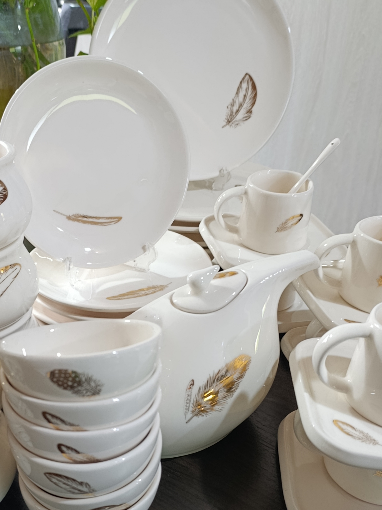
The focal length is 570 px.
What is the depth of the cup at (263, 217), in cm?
54.5
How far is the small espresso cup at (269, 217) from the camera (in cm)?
54.5
